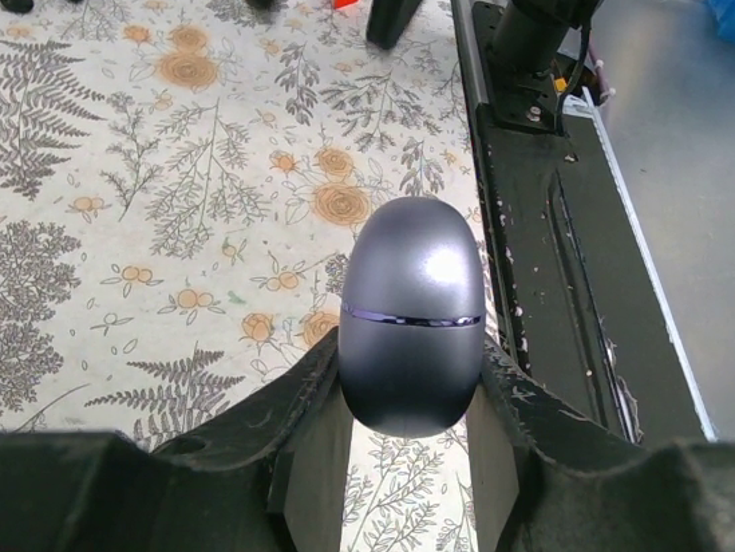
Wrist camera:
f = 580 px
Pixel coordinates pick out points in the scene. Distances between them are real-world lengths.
| est. distance pixel 532,302 to pixel 82,168 | 313mm. |
| pixel 540,273 camera range | 415mm. |
| depth of pixel 367,70 | 513mm. |
| pixel 301,379 range from camera | 105mm. |
| pixel 82,168 compared to pixel 490,105, nearer | Pixel 82,168. |
| distance between pixel 490,105 and pixel 141,198 | 309mm. |
| camera-to-pixel 141,198 distance | 382mm. |
